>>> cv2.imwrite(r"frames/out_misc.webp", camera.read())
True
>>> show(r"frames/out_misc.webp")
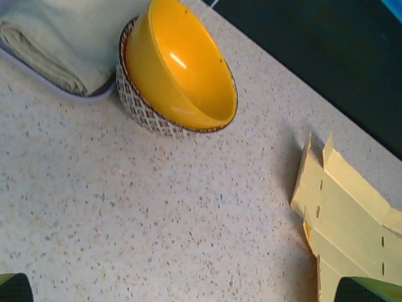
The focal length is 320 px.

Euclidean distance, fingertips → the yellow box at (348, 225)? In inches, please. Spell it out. sixteen inches
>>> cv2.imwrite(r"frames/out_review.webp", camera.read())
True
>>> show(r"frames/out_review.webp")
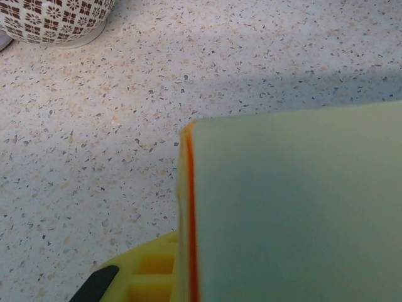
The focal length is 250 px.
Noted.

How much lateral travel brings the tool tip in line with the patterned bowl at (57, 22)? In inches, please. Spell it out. four inches to the left
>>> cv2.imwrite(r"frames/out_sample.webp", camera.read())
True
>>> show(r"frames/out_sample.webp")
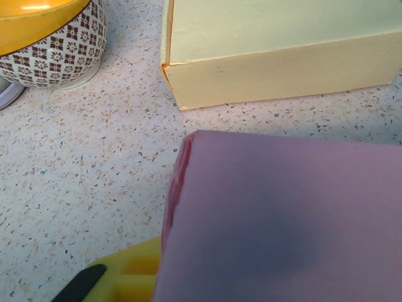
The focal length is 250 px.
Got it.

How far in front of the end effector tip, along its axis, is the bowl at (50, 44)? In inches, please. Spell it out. four inches
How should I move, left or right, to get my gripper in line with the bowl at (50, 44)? left
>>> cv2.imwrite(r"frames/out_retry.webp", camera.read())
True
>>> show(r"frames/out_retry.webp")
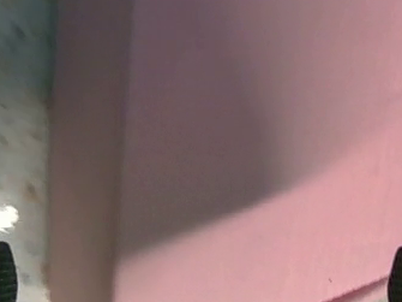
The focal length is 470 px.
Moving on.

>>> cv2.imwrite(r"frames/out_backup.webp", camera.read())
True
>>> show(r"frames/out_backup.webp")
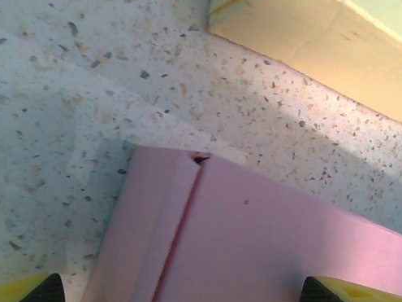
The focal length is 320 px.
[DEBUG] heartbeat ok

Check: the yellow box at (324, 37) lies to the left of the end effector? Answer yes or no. no
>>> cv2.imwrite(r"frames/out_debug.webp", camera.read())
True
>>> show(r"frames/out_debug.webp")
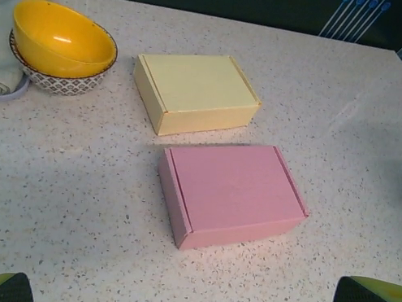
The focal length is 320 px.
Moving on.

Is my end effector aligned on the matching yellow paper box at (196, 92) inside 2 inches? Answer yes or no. yes
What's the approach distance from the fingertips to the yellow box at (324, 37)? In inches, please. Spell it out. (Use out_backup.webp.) two inches
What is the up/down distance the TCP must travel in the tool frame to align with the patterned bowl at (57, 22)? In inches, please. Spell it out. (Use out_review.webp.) three inches up
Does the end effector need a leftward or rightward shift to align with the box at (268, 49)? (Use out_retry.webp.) right
